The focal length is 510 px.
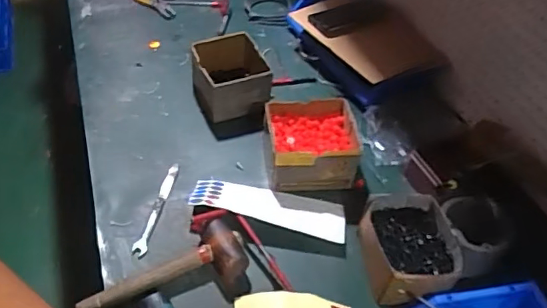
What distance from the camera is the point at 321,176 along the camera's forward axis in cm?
93.3

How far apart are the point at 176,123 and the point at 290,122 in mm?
243

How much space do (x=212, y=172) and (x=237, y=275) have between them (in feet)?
0.744

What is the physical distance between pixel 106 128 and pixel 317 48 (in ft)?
1.693

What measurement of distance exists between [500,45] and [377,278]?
48.7 centimetres

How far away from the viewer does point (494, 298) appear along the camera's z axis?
0.790m

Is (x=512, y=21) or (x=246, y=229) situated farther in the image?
(x=512, y=21)

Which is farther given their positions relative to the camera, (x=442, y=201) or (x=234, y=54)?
(x=234, y=54)

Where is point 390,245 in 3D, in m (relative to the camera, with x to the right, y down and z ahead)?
(0.170, 0.139, 0.846)

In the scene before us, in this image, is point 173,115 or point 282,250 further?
point 173,115

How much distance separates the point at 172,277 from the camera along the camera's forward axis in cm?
79.5

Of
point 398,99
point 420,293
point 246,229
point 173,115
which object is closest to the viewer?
point 420,293

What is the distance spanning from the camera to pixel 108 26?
1263 millimetres

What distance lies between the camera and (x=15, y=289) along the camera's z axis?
35.1cm

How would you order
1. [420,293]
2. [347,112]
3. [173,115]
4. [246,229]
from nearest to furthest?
1. [420,293]
2. [246,229]
3. [347,112]
4. [173,115]

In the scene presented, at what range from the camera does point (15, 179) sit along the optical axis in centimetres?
187.3

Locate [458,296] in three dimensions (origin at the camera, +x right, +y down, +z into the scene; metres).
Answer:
(0.243, 0.194, 0.776)

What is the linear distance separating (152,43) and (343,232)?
657 mm

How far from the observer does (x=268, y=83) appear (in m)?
1.021

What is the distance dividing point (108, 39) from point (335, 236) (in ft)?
2.441

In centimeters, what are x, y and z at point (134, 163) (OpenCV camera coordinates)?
(-27.6, 1.8, 97.6)

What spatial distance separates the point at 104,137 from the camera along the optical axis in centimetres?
101.0

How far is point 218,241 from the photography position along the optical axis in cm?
81.6
